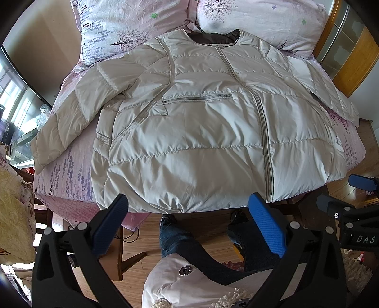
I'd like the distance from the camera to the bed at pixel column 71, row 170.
Looks like 26.0 cm.
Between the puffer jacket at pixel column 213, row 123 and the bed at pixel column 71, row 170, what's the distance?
It comes to 33.0 cm.
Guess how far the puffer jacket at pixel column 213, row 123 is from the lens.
About 22.3 cm from the camera.
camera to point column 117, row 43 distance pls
Roughly 34.8 cm.
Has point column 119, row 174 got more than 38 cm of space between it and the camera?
no
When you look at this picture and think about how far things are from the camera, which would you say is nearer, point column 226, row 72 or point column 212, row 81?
Point column 212, row 81, by the look of it.
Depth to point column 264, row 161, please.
21.2 cm or so.
